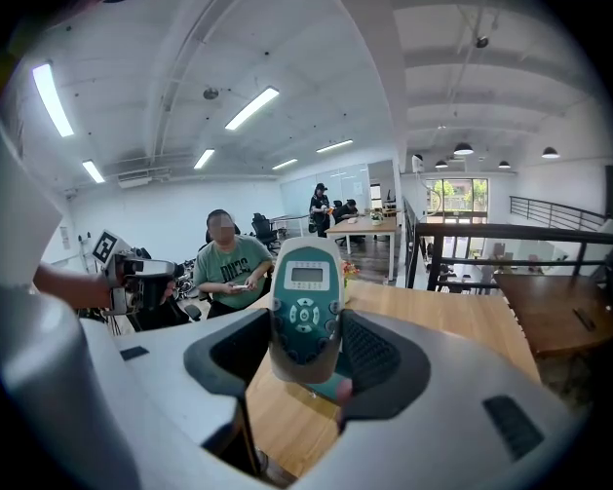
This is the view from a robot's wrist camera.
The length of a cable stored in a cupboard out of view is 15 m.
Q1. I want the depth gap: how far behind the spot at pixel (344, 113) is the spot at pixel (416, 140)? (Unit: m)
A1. 0.8

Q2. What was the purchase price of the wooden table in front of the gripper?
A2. The photo cannot show that.

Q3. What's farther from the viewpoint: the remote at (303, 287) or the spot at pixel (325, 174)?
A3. spot at pixel (325, 174)

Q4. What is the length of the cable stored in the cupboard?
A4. The cable stored in the cupboard is 15 m long.

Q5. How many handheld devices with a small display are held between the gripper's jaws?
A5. Only one.

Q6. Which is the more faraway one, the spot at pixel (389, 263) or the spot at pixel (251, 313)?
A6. spot at pixel (389, 263)

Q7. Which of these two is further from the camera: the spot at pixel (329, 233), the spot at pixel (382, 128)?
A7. spot at pixel (382, 128)

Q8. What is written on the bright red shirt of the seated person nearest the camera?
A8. The shirt worn by the seated person nearest the camera is green, not bright red.

